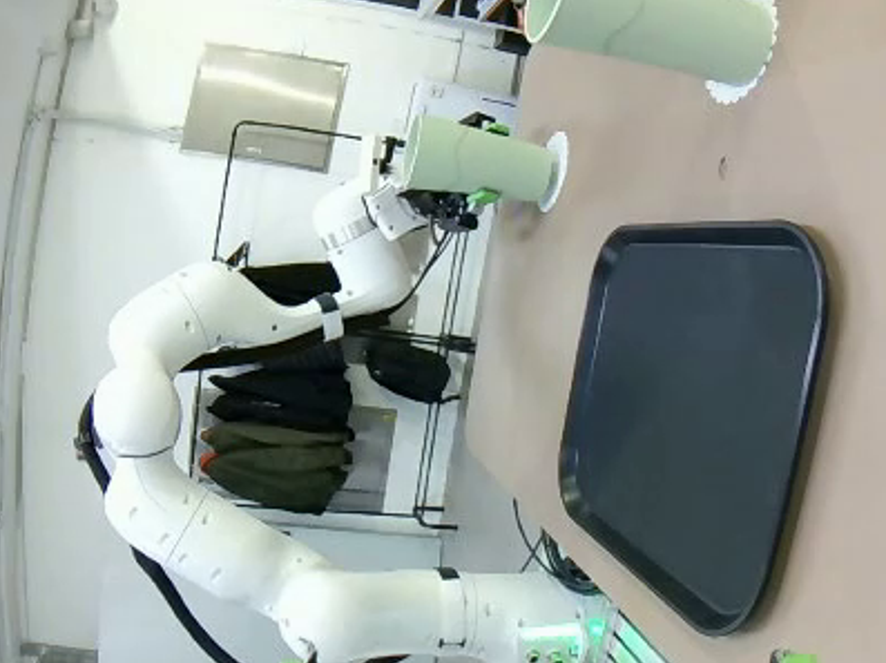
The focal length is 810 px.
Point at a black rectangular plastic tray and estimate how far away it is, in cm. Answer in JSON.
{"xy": [704, 327], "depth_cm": 56.6}
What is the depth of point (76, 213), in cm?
376.5
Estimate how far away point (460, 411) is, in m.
4.508
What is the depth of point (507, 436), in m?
0.975
